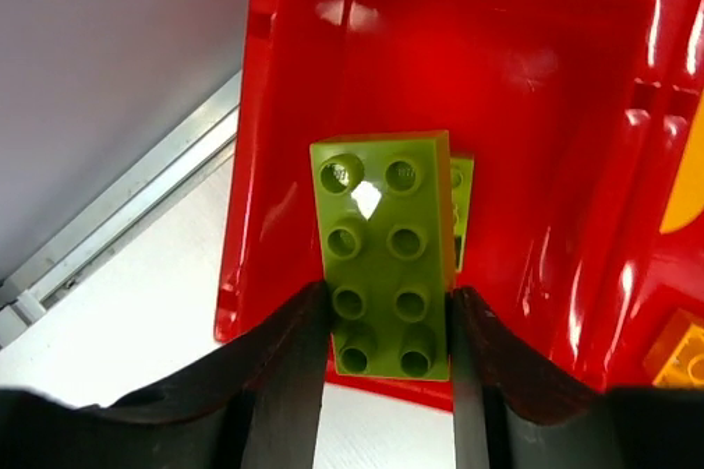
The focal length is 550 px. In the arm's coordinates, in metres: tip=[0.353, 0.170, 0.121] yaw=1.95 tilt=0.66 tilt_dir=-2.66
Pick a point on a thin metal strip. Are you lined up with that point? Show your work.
Thin metal strip: at (133, 191)
Going straight down, the gripper lands at: (385, 297)
Offset right in the image ≈ -0.145 m
Offset up in the image ≈ 0.008 m
Image right, in the arm's axes = (cos(yaw), sin(yaw)) = (cos(1.95), sin(1.95)) = (-0.370, 0.929)
Image up, in the arm's axes = (-sin(yaw), cos(yaw)) = (-0.929, -0.370)
Move = offset right × image right + offset up × image up = -0.145 × (-0.370, 0.929) + 0.008 × (-0.929, -0.370) = (0.046, -0.138) m
Goal = tip + move = (0.353, 0.170) + (0.046, -0.138) = (0.399, 0.032) m
Distance to move = √(0.046² + (-0.138)²) = 0.145 m
Lined up (within 0.02 m)? 0.145 ≥ 0.02, so no
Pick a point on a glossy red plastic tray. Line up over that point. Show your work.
Glossy red plastic tray: at (524, 59)
Going straight down, the gripper lands at: (385, 297)
Offset right in the image ≈ 0.045 m
Offset up in the image ≈ 0.070 m
Image right, in the arm's axes = (cos(yaw), sin(yaw)) = (cos(1.95), sin(1.95)) = (-0.370, 0.929)
Image up, in the arm's axes = (-sin(yaw), cos(yaw)) = (-0.929, -0.370)
Move = offset right × image right + offset up × image up = 0.045 × (-0.370, 0.929) + 0.070 × (-0.929, -0.370) = (-0.082, 0.016) m
Goal = tip + move = (0.353, 0.170) + (-0.082, 0.016) = (0.271, 0.186) m
Distance to move = √((-0.082)² + 0.016²) = 0.084 m
Lined up before the move (within 0.02 m)? 0.084 ≥ 0.02, so no
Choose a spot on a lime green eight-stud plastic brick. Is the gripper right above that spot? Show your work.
Lime green eight-stud plastic brick: at (384, 235)
Going straight down, the gripper lands at: (385, 297)
Offset right in the image ≈ 0.001 m
Offset up in the image ≈ 0.020 m
Image right, in the arm's axes = (cos(yaw), sin(yaw)) = (cos(1.95), sin(1.95)) = (-0.370, 0.929)
Image up, in the arm's axes = (-sin(yaw), cos(yaw)) = (-0.929, -0.370)
Move = offset right × image right + offset up × image up = 0.001 × (-0.370, 0.929) + 0.020 × (-0.929, -0.370) = (-0.019, -0.006) m
Goal = tip + move = (0.353, 0.170) + (-0.019, -0.006) = (0.334, 0.164) m
Distance to move = √((-0.019)² + (-0.006)²) = 0.01992 m
Lined up (within 0.02 m)? 0.01992 < 0.02, so yes
